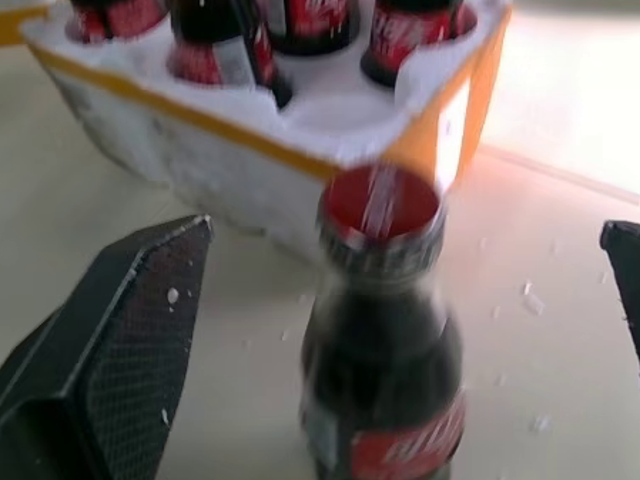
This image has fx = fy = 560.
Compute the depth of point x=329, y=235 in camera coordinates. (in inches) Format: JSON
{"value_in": 5.1}
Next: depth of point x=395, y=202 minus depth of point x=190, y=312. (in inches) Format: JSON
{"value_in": 1.6}
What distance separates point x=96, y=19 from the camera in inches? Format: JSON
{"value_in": 12.5}
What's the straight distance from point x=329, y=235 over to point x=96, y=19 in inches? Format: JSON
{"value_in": 10.4}
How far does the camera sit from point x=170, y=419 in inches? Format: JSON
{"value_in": 3.2}
